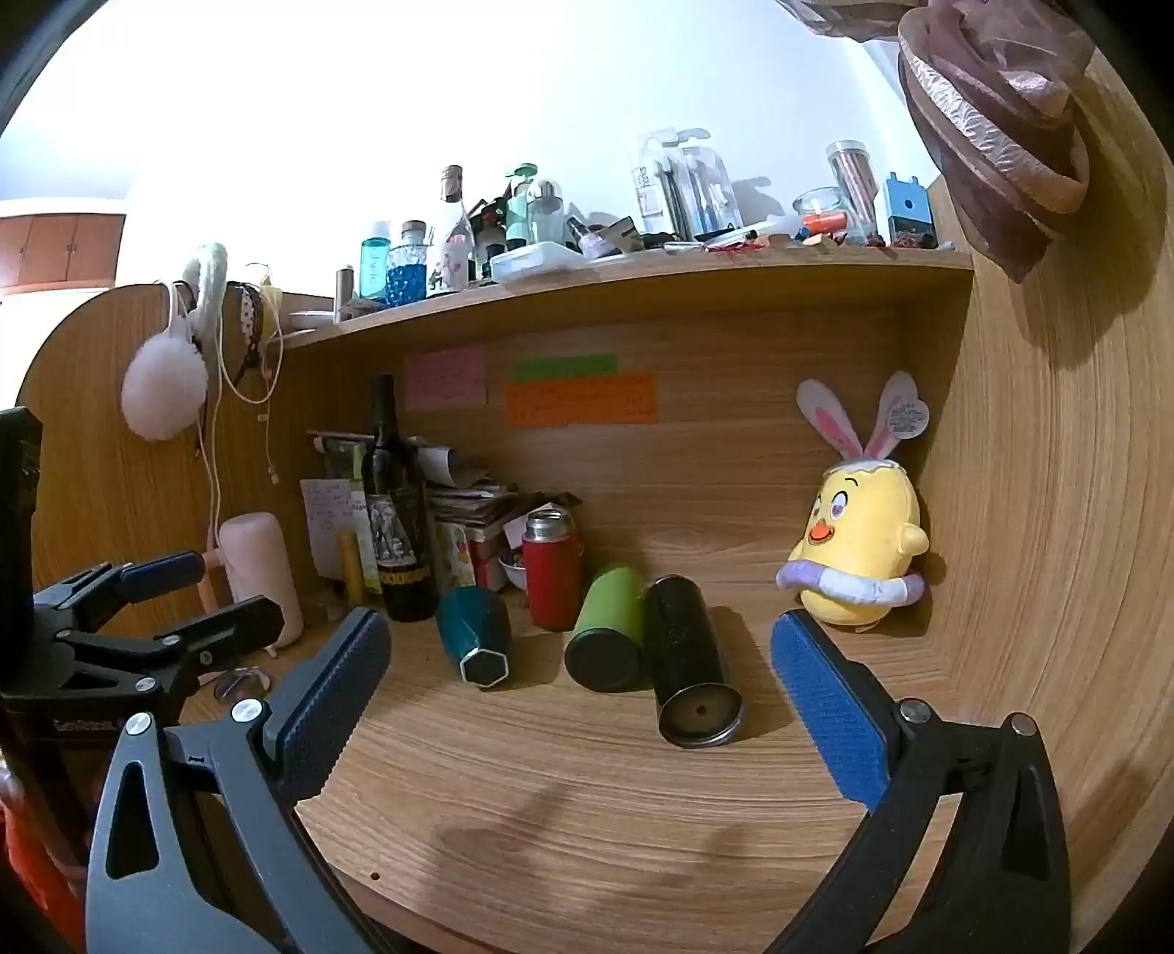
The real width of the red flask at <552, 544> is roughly 6.0 centimetres.
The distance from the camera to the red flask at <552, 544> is 46.6 centimetres.
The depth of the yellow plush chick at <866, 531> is 36.8 centimetres.
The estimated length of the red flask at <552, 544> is 14.0 centimetres.
